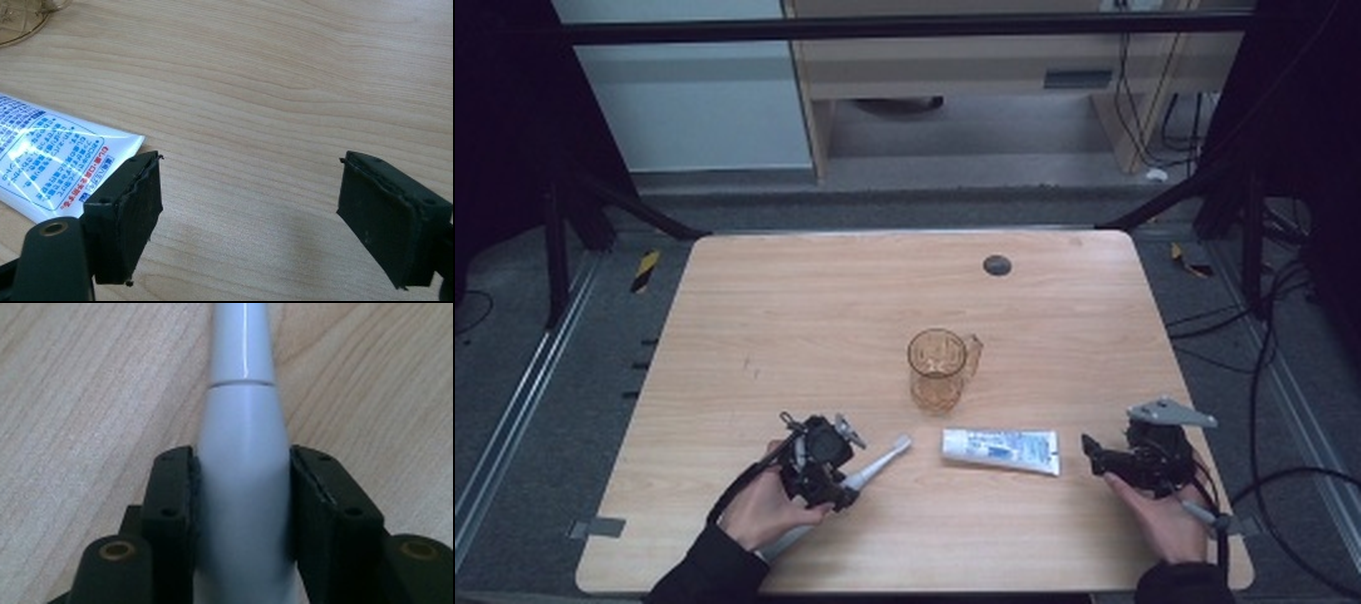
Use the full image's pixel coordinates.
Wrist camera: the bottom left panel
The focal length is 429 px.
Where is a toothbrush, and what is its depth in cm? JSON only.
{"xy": [243, 480], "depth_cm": 8.7}
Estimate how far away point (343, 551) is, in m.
0.072
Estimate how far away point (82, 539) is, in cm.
11.2
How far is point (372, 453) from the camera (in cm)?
11.6
